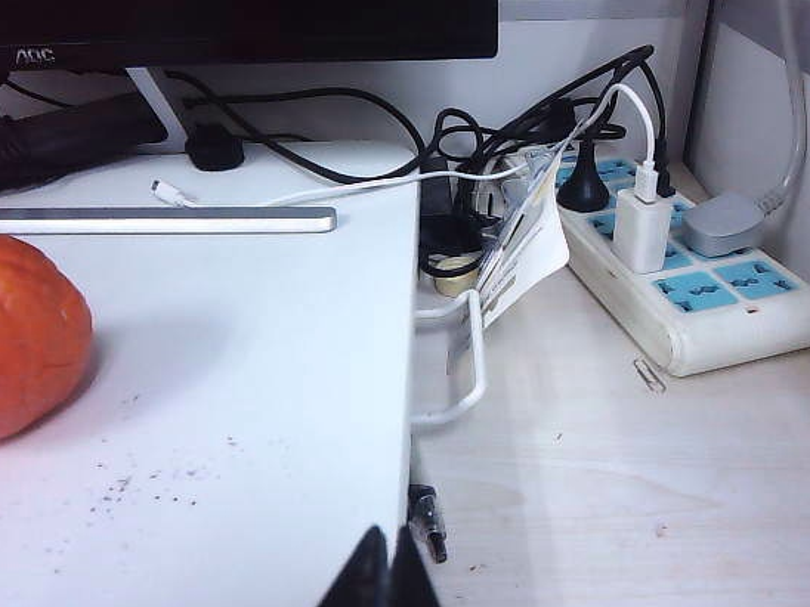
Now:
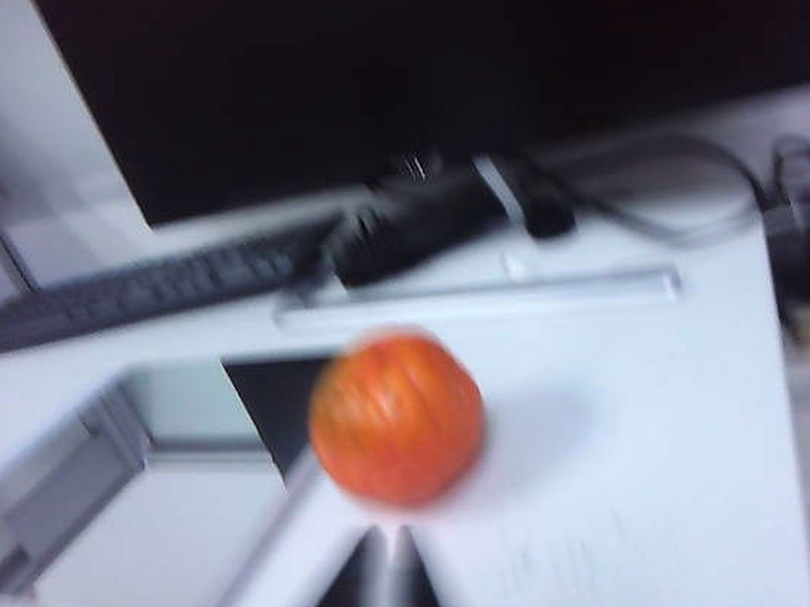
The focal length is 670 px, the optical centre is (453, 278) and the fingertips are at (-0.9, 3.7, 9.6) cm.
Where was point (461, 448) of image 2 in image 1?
[61, 377]
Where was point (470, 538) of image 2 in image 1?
[62, 471]
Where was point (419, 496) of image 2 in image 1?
[2, 431]
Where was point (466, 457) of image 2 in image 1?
[67, 386]
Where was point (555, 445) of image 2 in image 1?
[175, 373]
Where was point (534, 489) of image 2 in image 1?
[143, 417]
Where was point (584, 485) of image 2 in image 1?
[200, 410]
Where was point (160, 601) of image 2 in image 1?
out of view
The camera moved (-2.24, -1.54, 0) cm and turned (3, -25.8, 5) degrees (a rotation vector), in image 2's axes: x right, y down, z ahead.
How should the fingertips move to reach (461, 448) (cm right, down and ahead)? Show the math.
Same point in image 1: (61, 377)
Lens distortion: small
Without the rotation = (61, 377) rotated by (-3, 25.8, -5) degrees = (408, 415)
Shift in x = 408 − 461 = -53 px
Pixels from centre = 408 − 453 = -45 px
Depth = (focal length × move right − pixels from centre × move ahead) / shift = (670 × (-2.24) − (-45) × 0) / (-53) = (-1500.8 − 0) / (-53) = -1500.8 / (-53) = 28.3 cm
Right of the camera = (x − centre x) × depth / focal length = (461 − 453) × 28.3 / 670 = 0.3 cm
Down from the camera = (y − centre y) × depth / focal length = (448 − 278) × 28.3 / 670 = 7.2 cm
Offset = (right, down, depth) − fingertips = (0.3, 7.2, 28.3) − (-0.9, 3.7, 9.6) = (1.2, 3.5, 18.7) cm
Is that point where the fingertips would close? no
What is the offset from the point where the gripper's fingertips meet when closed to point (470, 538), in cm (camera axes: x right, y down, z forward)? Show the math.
Same point in image 1: (62, 471)
Lens distortion: small
Without the rotation = (62, 471) rotated by (-3, 25.8, -5) degrees = (414, 499)
Shift in x = 414 − 470 = -56 px
Pixels from centre = 414 − 453 = -39 px
Depth = (focal length × move right − pixels from centre × move ahead) / shift = (670 × (-2.24) − (-39) × 0) / (-56) = (-1500.8 − 0) / (-56) = -1500.8 / (-56) = 26.8 cm
Right of the camera = (x − centre x) × depth / focal length = (470 − 453) × 26.8 / 670 = 0.7 cm
Down from the camera = (y − centre y) × depth / focal length = (538 − 278) × 26.8 / 670 = 10.4 cm
Offset = (right, down, depth) − fingertips = (0.7, 10.4, 26.8) − (-0.9, 3.7, 9.6) = (1.6, 6.7, 17.2) cm
Is that point where the fingertips would close? no
